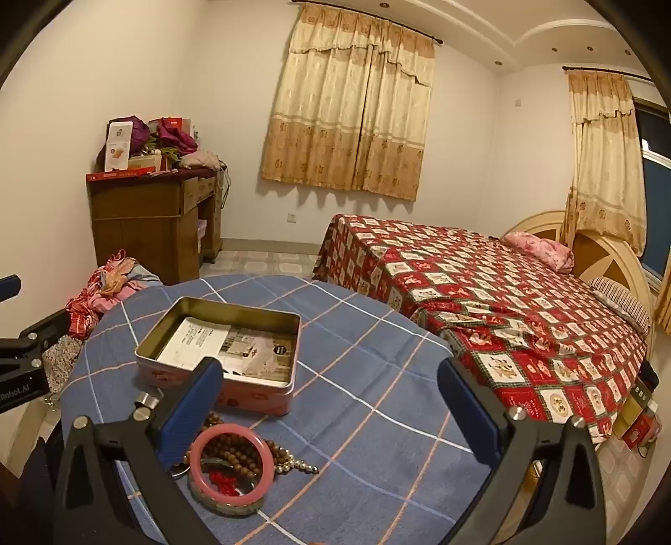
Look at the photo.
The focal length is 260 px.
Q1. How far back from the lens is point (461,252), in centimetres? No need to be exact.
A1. Close to 114 centimetres.

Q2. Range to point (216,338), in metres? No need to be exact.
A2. That's 0.36 metres.

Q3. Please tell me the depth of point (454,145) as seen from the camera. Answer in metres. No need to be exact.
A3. It's roughly 2.21 metres from the lens.

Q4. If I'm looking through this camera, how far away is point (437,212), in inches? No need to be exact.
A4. I'd say 101 inches.

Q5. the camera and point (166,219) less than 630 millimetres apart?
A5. no

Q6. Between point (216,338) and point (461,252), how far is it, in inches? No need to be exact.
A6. Just about 46 inches.

